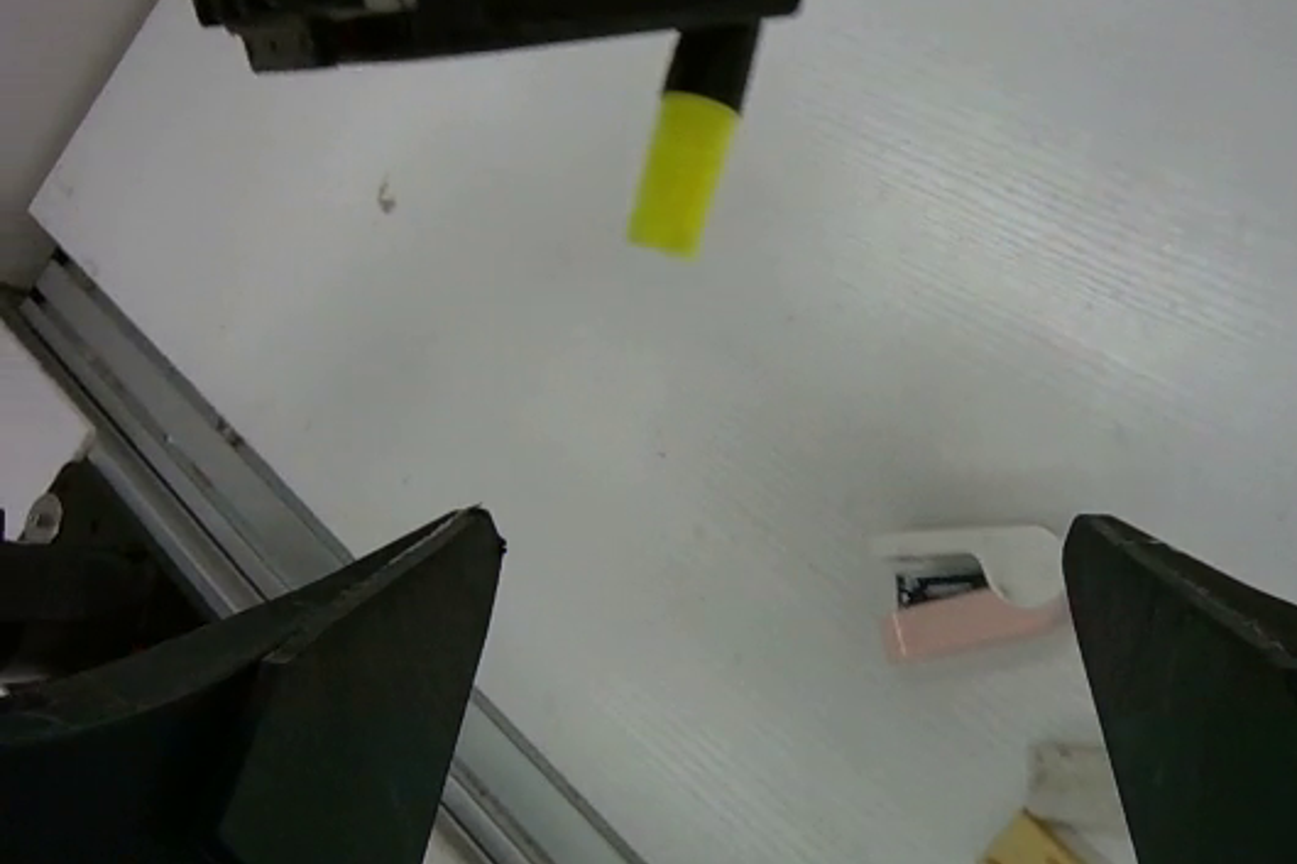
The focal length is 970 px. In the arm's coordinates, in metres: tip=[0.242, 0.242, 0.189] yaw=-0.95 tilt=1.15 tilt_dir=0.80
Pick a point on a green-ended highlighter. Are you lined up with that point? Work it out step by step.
Green-ended highlighter: pixel (710, 72)
Where the gripper would land, going straight down: (991, 595)
Gap right in the picture ≈ -0.018 m
Gap up in the picture ≈ 0.093 m
Picture right, in the arm's axes = (cos(yaw), sin(yaw)) = (cos(-0.95), sin(-0.95)) = (0.582, -0.813)
Picture up, in the arm's axes = (-sin(yaw), cos(yaw)) = (0.813, 0.582)
Move = gap right × picture right + gap up × picture up = -0.018 × (0.582, -0.813) + 0.093 × (0.813, 0.582) = (0.065, 0.069) m
Target = tip + move = (0.242, 0.242) + (0.065, 0.069) = (0.307, 0.311) m
Length of the move = √(0.065² + 0.069²) = 0.095 m
Lined up (within 0.02 m)? 0.095 ≥ 0.02, so no
